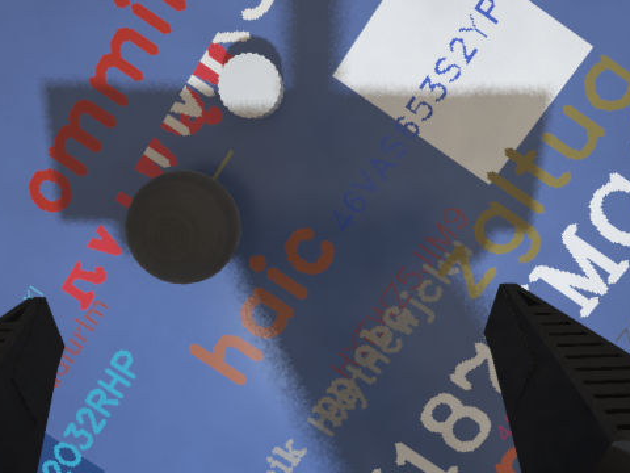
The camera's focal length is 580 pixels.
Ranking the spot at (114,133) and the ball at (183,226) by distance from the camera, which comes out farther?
spot at (114,133)
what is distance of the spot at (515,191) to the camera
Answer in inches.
9.2
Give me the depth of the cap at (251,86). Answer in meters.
0.210
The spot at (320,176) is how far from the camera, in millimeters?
233
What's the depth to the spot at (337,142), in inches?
9.1
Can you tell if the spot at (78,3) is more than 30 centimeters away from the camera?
no
